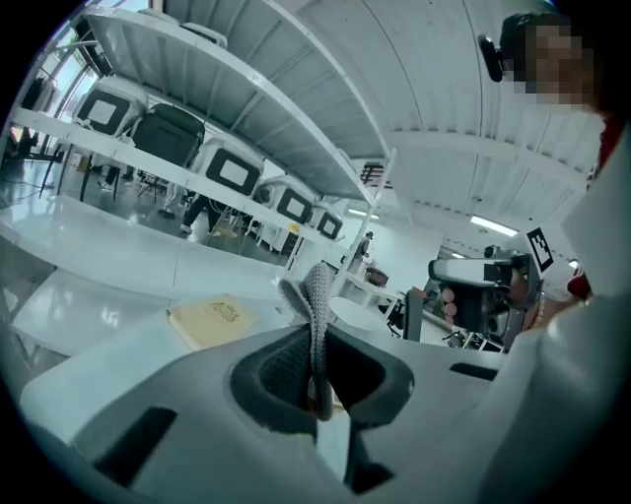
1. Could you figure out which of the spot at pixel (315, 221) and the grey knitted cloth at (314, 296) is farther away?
the spot at pixel (315, 221)
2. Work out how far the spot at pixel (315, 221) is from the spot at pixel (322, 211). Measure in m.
0.089 m
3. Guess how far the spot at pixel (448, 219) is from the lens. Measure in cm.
293.6 cm
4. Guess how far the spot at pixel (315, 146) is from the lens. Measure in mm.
672 mm
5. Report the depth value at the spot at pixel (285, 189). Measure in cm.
75.3 cm
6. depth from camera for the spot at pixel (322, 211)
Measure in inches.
38.6 in
